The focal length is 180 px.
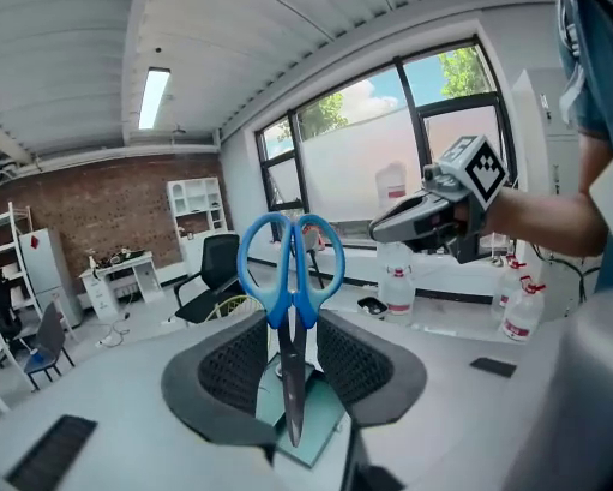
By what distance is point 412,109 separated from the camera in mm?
1581

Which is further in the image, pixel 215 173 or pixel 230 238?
pixel 215 173

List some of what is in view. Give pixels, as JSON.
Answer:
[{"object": "scissors", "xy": [292, 268]}]

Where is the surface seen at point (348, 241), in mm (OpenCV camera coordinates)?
(658, -51, 2833)

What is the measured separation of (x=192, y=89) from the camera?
1.689 m

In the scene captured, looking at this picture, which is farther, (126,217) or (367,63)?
(126,217)

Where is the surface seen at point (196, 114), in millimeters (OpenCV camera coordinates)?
(-1927, -2275, 2365)

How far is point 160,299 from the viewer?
8.540ft

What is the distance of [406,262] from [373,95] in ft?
6.788

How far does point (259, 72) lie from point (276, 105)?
1.924 ft

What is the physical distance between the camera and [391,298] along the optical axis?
1521 millimetres

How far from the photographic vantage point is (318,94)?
217.2 centimetres

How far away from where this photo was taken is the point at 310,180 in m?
2.901

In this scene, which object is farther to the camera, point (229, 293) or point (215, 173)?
point (215, 173)

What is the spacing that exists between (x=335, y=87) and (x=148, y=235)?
4181 millimetres

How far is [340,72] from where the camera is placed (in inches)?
65.92

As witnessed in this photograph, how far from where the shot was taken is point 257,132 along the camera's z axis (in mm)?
3193

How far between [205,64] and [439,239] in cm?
271.2
